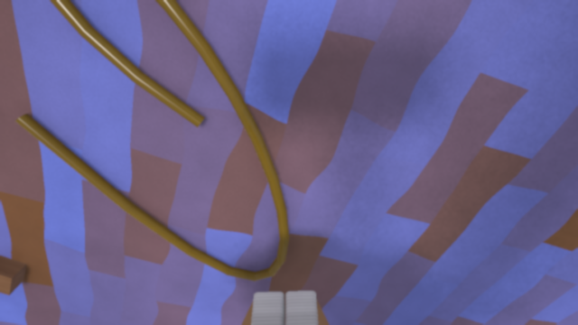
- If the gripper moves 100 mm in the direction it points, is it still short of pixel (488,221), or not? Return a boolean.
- false
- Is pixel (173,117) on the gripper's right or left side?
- Left, I think.
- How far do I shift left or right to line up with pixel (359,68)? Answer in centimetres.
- Close to 2.7 cm right.
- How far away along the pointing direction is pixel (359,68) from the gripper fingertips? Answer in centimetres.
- Roughly 4.6 cm ahead of the tips.
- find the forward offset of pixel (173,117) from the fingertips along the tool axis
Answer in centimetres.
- It's 4.8 cm.
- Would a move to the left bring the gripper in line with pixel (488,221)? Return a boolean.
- false
